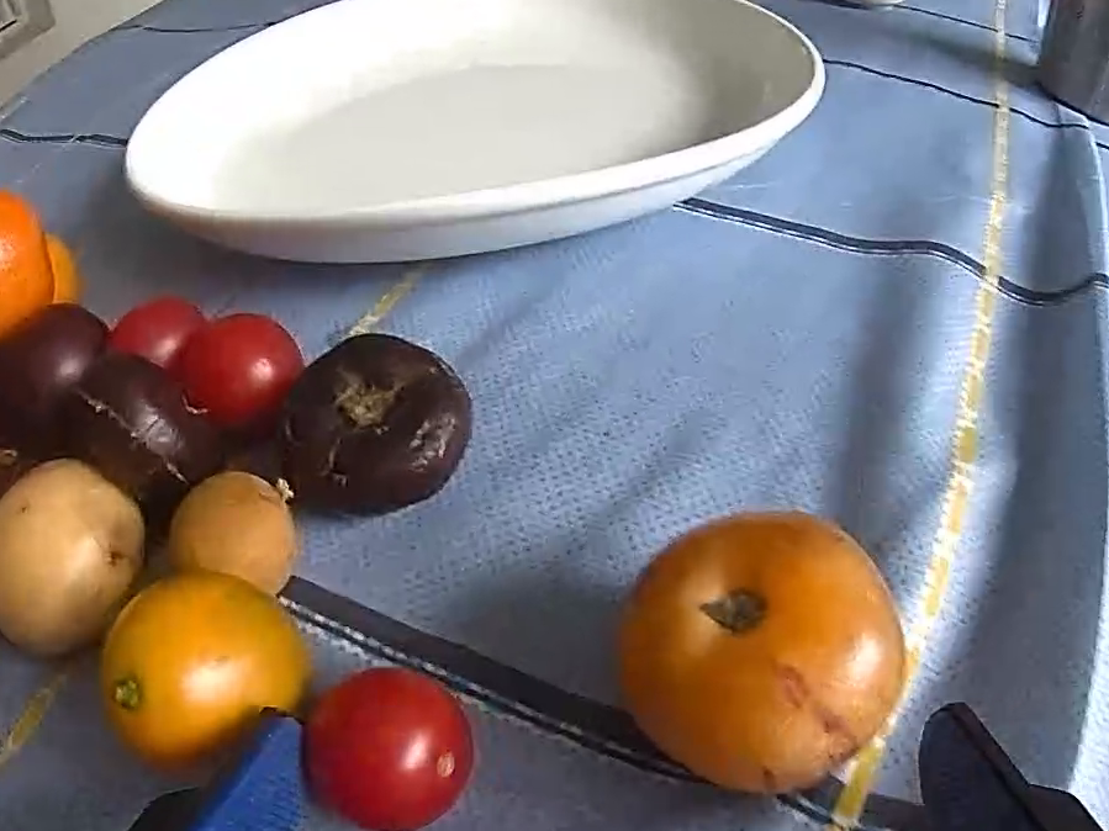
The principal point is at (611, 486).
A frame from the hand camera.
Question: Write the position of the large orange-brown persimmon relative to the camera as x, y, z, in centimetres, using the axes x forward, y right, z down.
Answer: (10.1, 1.9, 1.8)

